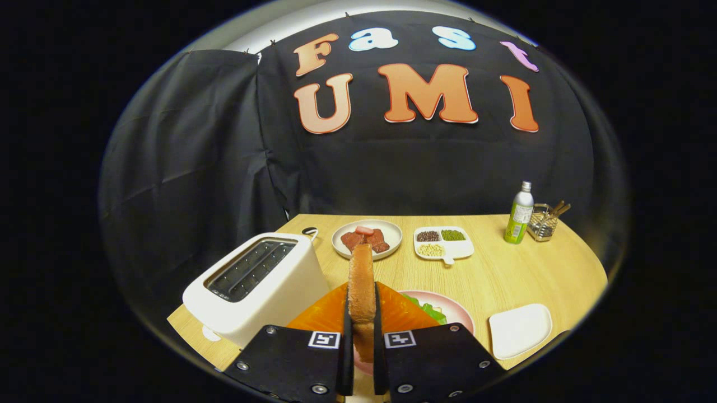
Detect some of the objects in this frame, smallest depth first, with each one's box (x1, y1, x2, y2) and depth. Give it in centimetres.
1. pink plate: [353, 290, 474, 376]; 23.3 cm
2. white divided dish: [413, 226, 474, 265]; 43.5 cm
3. orange letter: [378, 64, 478, 123]; 48.5 cm
4. red meat slice: [341, 232, 366, 251]; 52.3 cm
5. red meat slice: [366, 228, 385, 246]; 53.3 cm
6. white round plate: [332, 219, 403, 260]; 56.3 cm
7. orange letter: [294, 73, 352, 134]; 77.5 cm

